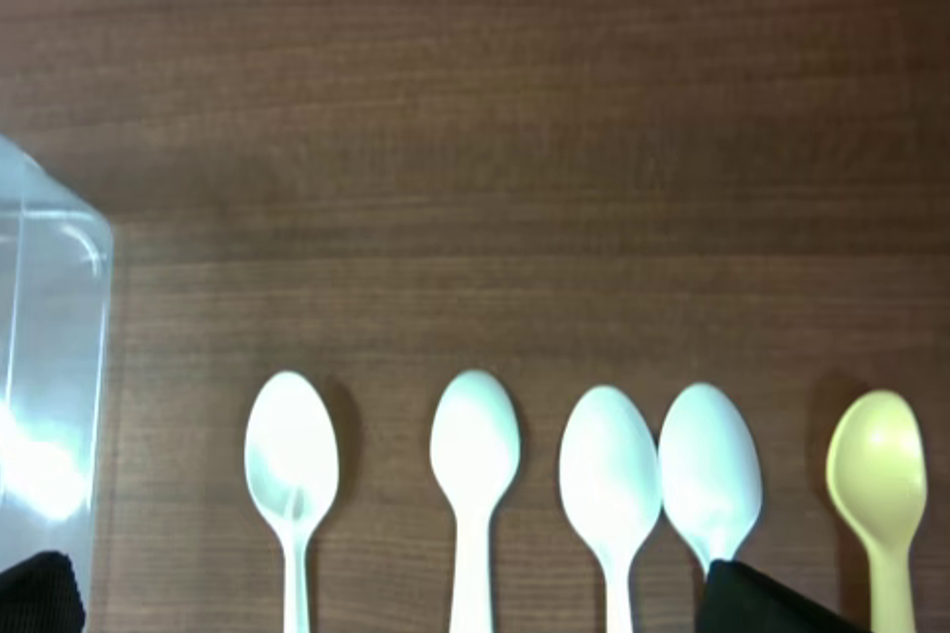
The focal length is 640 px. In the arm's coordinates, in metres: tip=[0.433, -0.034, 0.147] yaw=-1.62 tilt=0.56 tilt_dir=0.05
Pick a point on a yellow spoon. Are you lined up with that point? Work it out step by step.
Yellow spoon: at (878, 486)
Where the gripper would land: (414, 495)
Error right in the image: about 0.167 m
Error up in the image: about 0.006 m
Image right, in the arm's axes = (cos(yaw), sin(yaw)) = (cos(-1.62), sin(-1.62)) = (-0.049, -0.999)
Image up, in the arm's axes = (-sin(yaw), cos(yaw)) = (0.999, -0.049)
Move = error right * image right + error up * image up = 0.167 * (-0.049, -0.999) + 0.006 * (0.999, -0.049) = (-0.002, -0.167) m
Goal = tip + move = (0.433, -0.034) + (-0.002, -0.167) = (0.431, -0.201) m
Distance to move = sqrt((-0.002)^2 + (-0.167)^2) = 0.167 m
Lined up (within 0.02 m)? 0.167 >= 0.02, so no
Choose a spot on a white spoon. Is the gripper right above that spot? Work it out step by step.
White spoon: at (290, 442)
Where the gripper would land: (414, 495)
Error right in the image: about -0.048 m
Error up in the image: about 0.020 m
Image right, in the arm's axes = (cos(yaw), sin(yaw)) = (cos(-1.62), sin(-1.62)) = (-0.049, -0.999)
Image up, in the arm's axes = (-sin(yaw), cos(yaw)) = (0.999, -0.049)
Move = error right * image right + error up * image up = -0.048 * (-0.049, -0.999) + 0.020 * (0.999, -0.049) = (0.022, 0.047) m
Goal = tip + move = (0.433, -0.034) + (0.022, 0.047) = (0.455, 0.013) m
Distance to move = sqrt(0.022^2 + 0.047^2) = 0.052 m
Lined up (within 0.02 m)? 0.052 >= 0.02, so no
